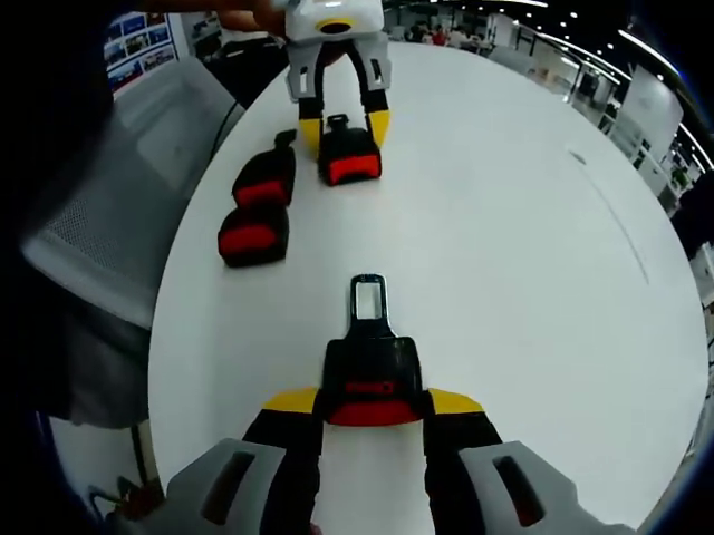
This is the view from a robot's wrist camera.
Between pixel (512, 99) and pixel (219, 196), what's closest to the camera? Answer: Of pixel (219, 196) and pixel (512, 99), the one nearer the lens is pixel (219, 196).
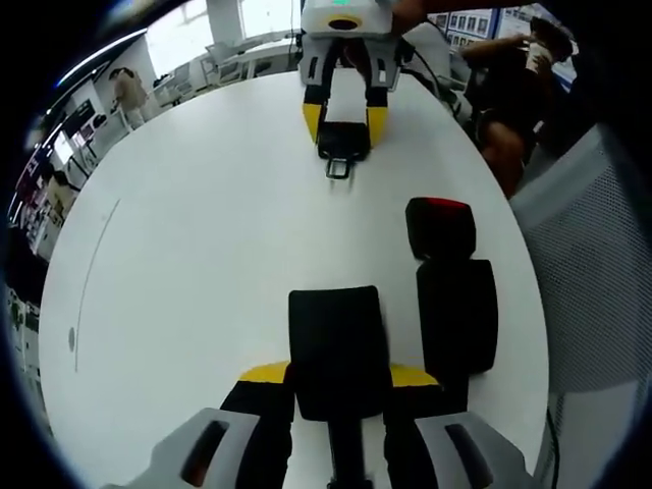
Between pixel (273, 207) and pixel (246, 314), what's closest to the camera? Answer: Of pixel (246, 314) and pixel (273, 207), the one nearer the lens is pixel (246, 314).
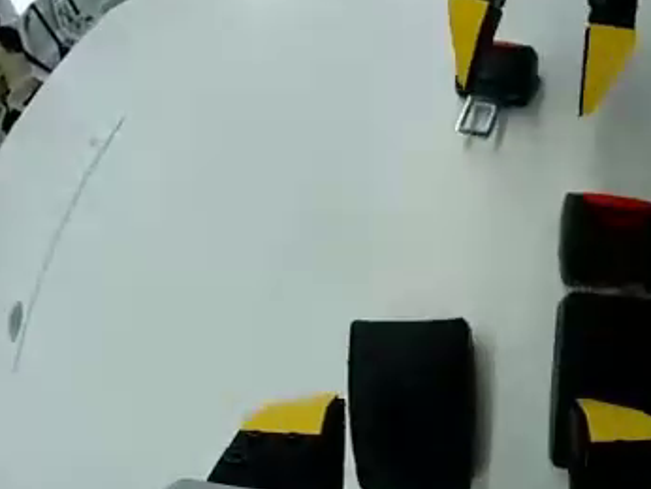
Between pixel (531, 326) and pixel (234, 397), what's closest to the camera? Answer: Of pixel (234, 397) and pixel (531, 326), the one nearer the lens is pixel (531, 326).
